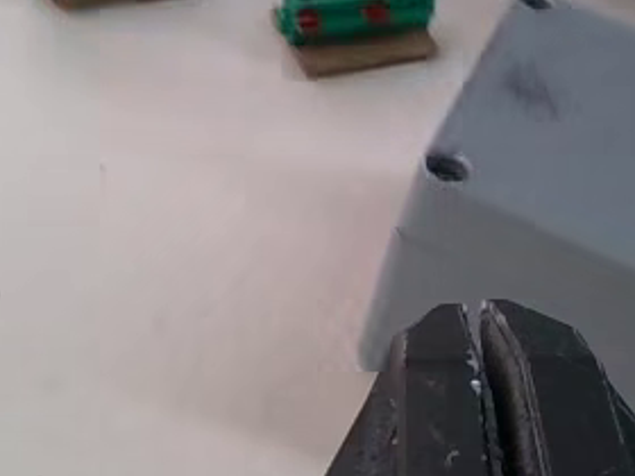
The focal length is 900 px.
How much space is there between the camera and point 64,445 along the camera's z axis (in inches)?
6.67

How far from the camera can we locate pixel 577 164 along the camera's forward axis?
0.161m

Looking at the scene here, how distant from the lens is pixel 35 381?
0.177 m

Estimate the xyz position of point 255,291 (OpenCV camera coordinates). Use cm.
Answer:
(-1.3, 1.2, 20.0)

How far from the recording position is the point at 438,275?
16.4 centimetres

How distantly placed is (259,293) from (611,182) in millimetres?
80

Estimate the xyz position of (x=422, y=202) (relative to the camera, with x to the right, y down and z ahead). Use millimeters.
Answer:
(18, -6, 155)

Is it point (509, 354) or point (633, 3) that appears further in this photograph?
point (633, 3)

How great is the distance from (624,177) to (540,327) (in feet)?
0.297

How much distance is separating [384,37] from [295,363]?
0.114 metres

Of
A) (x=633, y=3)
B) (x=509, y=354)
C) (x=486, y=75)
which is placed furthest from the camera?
(x=633, y=3)

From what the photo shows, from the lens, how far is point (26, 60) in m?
0.234

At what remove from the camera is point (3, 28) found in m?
0.240

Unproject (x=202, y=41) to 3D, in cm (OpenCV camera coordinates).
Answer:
(-3.1, -5.4, 25.1)

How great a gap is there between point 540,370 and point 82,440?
11.8 centimetres

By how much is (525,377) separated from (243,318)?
0.125 metres

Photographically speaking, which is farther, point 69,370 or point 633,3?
point 633,3

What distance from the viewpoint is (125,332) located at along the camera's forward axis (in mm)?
187

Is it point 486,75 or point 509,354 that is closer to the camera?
point 509,354

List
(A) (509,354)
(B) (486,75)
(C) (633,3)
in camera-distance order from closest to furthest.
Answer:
(A) (509,354), (B) (486,75), (C) (633,3)

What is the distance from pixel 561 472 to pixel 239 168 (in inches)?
6.57

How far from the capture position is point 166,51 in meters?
0.247

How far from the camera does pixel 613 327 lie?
0.512 ft
